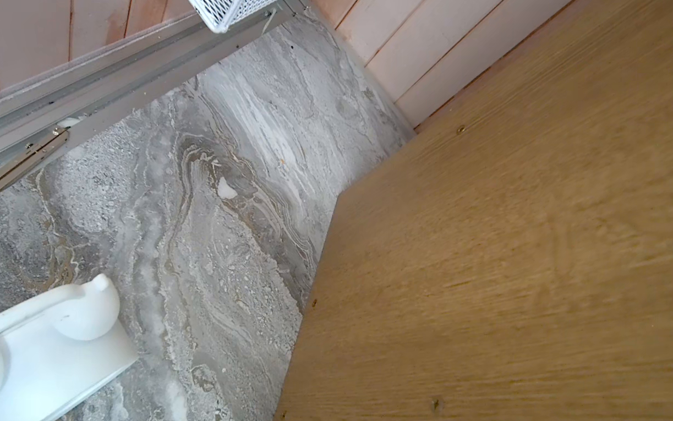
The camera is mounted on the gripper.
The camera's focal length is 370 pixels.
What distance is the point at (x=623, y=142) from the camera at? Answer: About 18.3 cm.
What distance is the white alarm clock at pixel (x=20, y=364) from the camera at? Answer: About 14.4 cm.
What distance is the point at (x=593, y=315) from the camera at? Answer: About 15.2 cm.
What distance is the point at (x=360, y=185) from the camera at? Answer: About 39.3 cm.
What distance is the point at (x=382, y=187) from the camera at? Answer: About 35.1 cm.
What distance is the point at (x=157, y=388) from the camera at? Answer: About 24.5 cm.
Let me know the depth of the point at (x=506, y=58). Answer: About 51.8 cm.
